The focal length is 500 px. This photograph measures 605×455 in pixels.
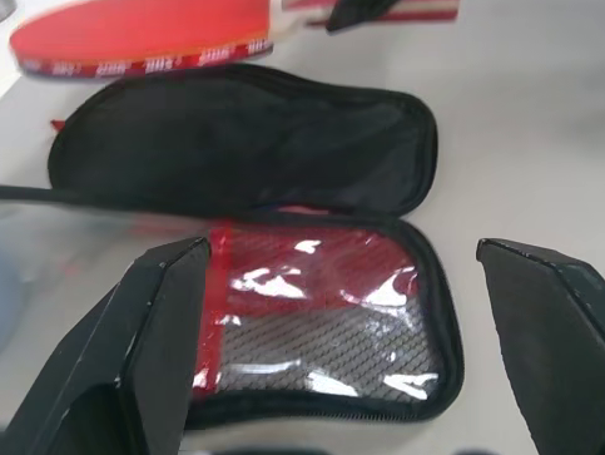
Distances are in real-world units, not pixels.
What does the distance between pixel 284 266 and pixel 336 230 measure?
3.8 centimetres

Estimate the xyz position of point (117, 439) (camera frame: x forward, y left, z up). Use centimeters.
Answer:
(6.3, 2.3, -2.7)

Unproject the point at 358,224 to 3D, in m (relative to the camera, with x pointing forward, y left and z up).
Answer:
(0.280, -0.032, 0.002)

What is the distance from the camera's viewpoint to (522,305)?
0.086 m

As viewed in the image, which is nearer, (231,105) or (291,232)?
(291,232)

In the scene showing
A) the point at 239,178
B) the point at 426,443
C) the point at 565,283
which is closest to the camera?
the point at 565,283

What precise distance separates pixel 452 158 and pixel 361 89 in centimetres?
9.2

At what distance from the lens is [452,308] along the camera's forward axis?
24.0 cm

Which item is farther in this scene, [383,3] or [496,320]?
[383,3]

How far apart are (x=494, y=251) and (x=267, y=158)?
25.6 centimetres

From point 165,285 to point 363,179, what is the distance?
24.4cm

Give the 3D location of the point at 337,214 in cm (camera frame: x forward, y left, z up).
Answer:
(28.7, -2.0, 0.7)

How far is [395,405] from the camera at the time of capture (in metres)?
0.214

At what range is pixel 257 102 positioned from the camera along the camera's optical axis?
1.246ft

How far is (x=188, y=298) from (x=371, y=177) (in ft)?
0.770

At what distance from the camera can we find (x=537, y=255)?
8.3 centimetres

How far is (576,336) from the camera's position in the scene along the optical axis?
69 mm

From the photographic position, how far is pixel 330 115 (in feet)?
1.155

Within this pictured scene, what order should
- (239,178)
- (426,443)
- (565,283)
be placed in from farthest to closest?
1. (239,178)
2. (426,443)
3. (565,283)

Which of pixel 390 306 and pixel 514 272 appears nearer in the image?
pixel 514 272

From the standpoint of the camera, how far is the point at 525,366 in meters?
0.085

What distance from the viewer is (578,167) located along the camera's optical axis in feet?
0.930
